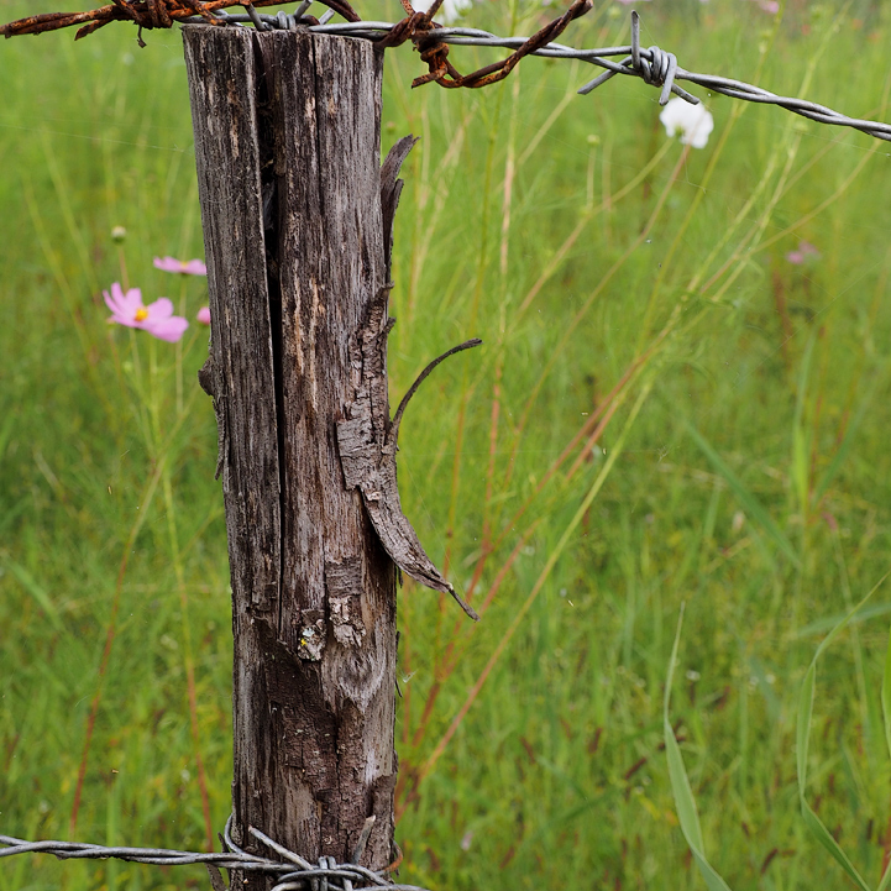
(1) What's the z-distance of point (454, 209) from the camera?
1. 268.4cm 2. 578.7cm 3. 57.7cm 4. 124.5cm
Solution: 4
(2) Tell which is farther away: the rusted wire knot at (439, 47) or the pink cosmos flower at (145, 314).
1. the rusted wire knot 2. the pink cosmos flower
Solution: 2
(3) Please estimate how far the blade of grass at (703, 864) lies from the rusted wire knot at (439, 47).
1. 47.8cm 2. 26.0cm 3. 14.1cm 4. 7.7cm
Solution: 1
(4) Distance of the blade of grass at (703, 864) from the lens?
1. 87.2cm 2. 142.9cm 3. 53.2cm 4. 234.2cm
Solution: 1
(5) How far off is point (356, 633) from the pink cosmos flower at (145, 314)?
1. 68.9cm 2. 29.1cm 3. 44.8cm 4. 18.9cm
Solution: 3
